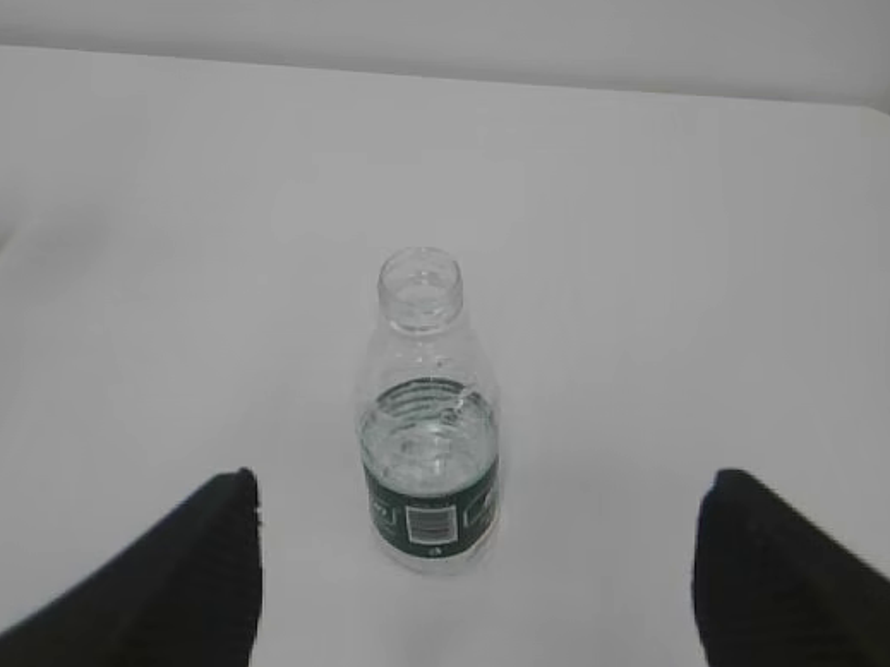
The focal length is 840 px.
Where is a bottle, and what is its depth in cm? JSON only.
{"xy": [429, 398], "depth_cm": 31.1}
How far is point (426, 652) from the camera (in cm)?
37.3
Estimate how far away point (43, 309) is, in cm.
50.7
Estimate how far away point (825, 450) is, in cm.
44.6
